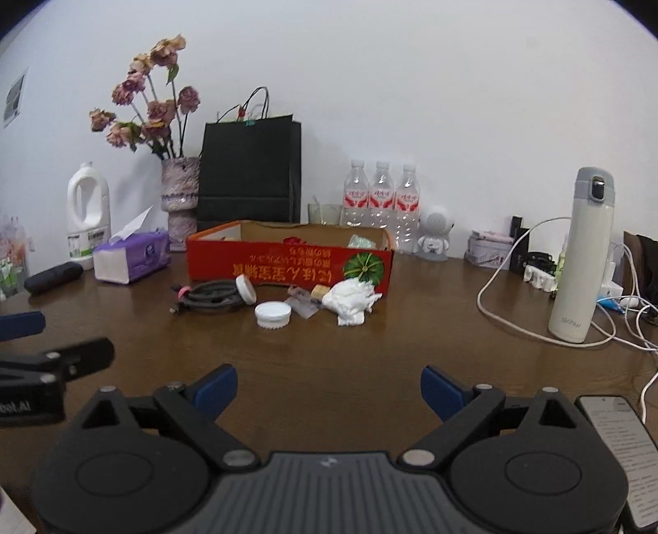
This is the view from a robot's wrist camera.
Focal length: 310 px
[request] Suppose a coordinate system puts the white detergent bottle at pixel (x=87, y=197) at a higher x than the white flask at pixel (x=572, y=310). Toward which image side, right or left, does x increase?
Options: left | right
[reply] left
[request] With the origin at the white round gadget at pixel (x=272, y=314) and x increasing to the right in the image, is the white flask's x coordinate positive or negative?
Options: negative | positive
[reply] positive
[request] Nudge the white detergent bottle at pixel (x=87, y=197) a little leftward in the picture: are the white round gadget and the white detergent bottle at pixel (x=87, y=197) then further apart or closer together?
Options: closer together | further apart
[reply] further apart
[request] Making a collage where they overlap and the real depth order is kept, which of the white flask or the white detergent bottle at pixel (x=87, y=197) goes in front?
Options: the white detergent bottle | the white flask
[reply] the white flask
